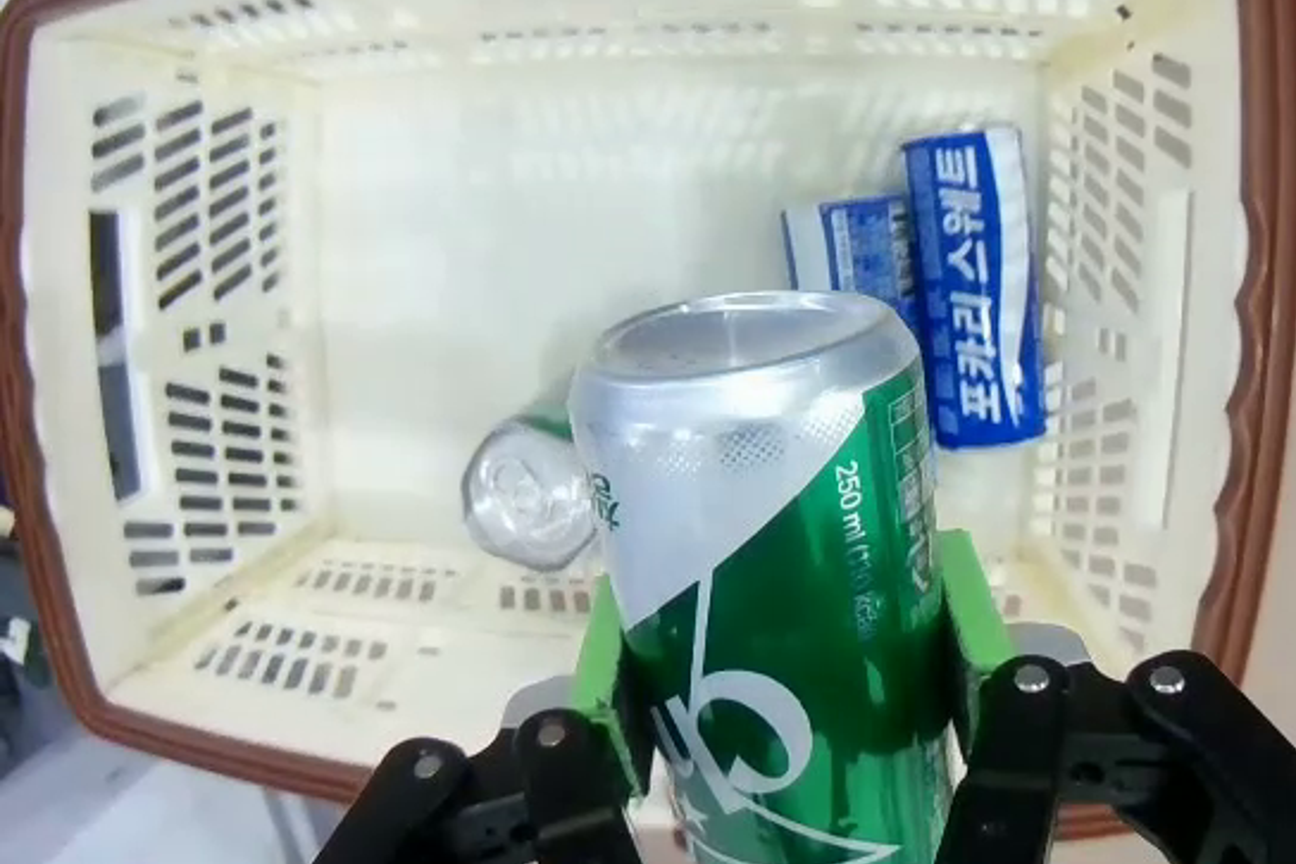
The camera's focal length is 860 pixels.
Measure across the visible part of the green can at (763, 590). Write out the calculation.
Physical size ≈ 4.6 cm
Edge pixels: (621, 609), (937, 567)
Size in pixels = √((937 - 621)² + (609 - 567)²) = 319 px
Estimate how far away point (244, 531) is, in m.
0.340
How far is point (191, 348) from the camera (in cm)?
31.0
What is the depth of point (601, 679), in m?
0.116
